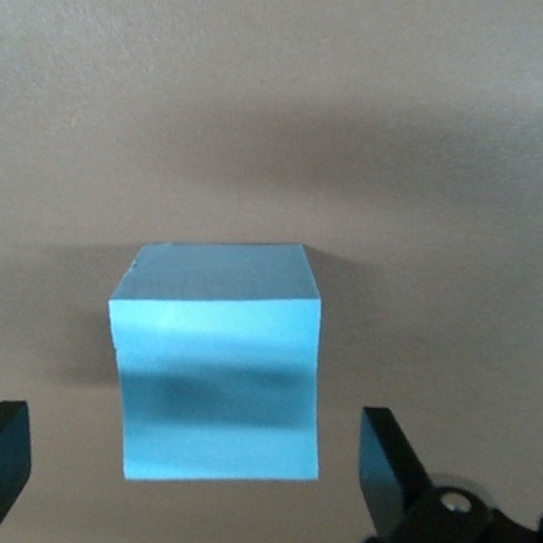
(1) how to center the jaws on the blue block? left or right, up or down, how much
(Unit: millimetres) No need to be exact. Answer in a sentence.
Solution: Shift 6 mm to the right and 38 mm up.
